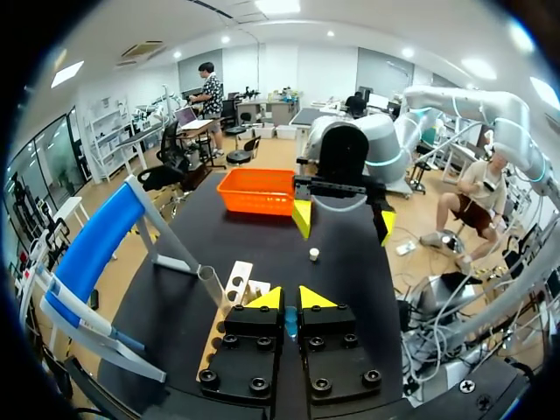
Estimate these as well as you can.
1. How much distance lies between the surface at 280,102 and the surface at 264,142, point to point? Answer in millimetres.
roughly 917 millimetres
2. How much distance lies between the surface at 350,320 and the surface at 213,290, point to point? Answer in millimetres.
roughly 179 millimetres
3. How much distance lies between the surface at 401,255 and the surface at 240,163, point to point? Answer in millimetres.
roughly 1823 millimetres
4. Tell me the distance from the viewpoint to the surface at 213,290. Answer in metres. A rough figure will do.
Approximately 0.20 metres.
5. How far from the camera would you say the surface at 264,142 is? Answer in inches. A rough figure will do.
About 130 inches.
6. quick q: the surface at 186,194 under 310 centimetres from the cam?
yes
